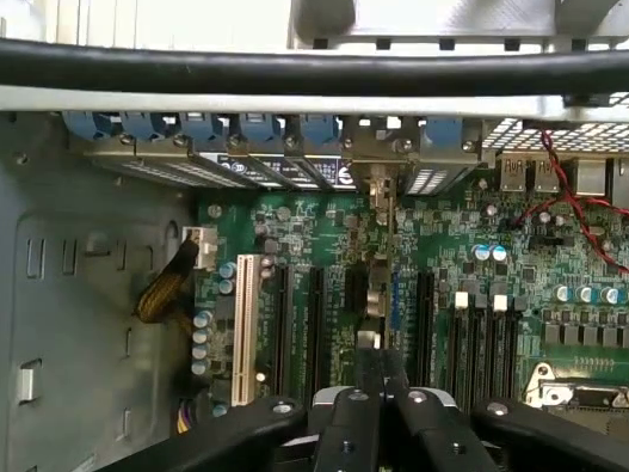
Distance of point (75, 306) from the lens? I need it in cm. Looks like 19.0 centimetres.
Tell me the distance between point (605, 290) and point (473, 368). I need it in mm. Estimated: 84 millimetres.
